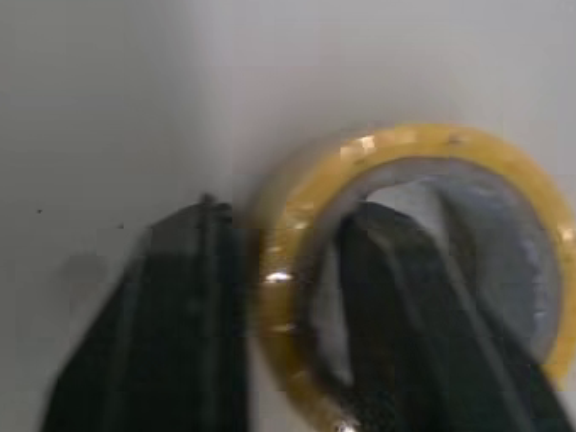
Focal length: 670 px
Question: How far is the point at (131, 193) from me, looking through this camera?
Answer: Estimated at 9.2 cm.

Question: The point at (331, 385) is how far from the camera?
Answer: The camera is 9.2 cm from the point at (331, 385).

Question: Depth of the point at (78, 371) from the viewer?
Answer: Maybe 6.4 cm.

Question: Tell me the distance from the camera to the point at (261, 278).
Answer: It's roughly 9.0 cm from the lens.

Question: What's the distance to the point at (104, 193) from the camera position?
Answer: Somewhere near 9.1 cm.

